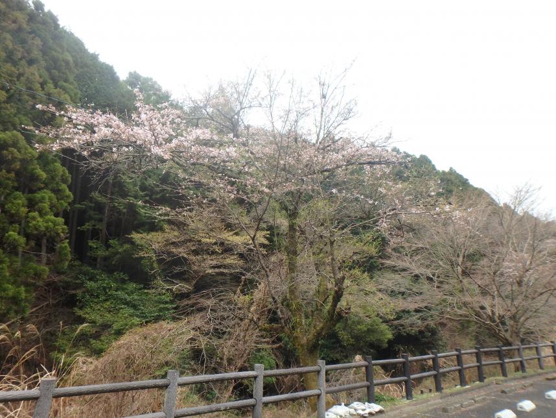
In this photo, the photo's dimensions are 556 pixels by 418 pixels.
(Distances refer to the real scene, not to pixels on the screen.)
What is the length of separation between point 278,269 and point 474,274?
9669mm

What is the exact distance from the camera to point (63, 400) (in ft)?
14.5

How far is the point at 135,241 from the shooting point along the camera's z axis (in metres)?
12.6

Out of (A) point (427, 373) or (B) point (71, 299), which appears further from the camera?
(B) point (71, 299)

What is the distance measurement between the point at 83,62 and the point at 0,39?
4756mm

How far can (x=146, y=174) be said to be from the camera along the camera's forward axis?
1416cm

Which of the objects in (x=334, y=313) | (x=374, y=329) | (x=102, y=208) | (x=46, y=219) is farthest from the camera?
(x=102, y=208)

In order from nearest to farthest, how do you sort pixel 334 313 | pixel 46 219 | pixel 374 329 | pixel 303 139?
1. pixel 334 313
2. pixel 303 139
3. pixel 46 219
4. pixel 374 329

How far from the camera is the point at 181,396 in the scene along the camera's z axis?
5375 millimetres

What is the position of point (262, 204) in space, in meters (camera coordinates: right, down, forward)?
(-0.37, -0.10, 8.38)

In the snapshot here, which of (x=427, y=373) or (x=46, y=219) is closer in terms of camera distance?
(x=427, y=373)

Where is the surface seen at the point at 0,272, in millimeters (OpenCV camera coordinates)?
(-7846, 1803, 9633)

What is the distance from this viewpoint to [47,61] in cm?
1256

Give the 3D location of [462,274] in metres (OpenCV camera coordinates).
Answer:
(7.00, 2.50, 12.95)

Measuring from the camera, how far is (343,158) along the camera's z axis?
8.13 m

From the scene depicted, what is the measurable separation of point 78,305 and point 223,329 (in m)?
7.33

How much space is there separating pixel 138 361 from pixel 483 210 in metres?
13.5

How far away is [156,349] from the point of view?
622cm

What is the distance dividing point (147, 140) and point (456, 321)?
15.1 meters

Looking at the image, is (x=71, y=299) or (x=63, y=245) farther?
(x=71, y=299)

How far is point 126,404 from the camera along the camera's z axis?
15.3 feet

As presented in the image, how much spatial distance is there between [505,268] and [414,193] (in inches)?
197

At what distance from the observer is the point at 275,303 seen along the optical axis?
23.4 ft
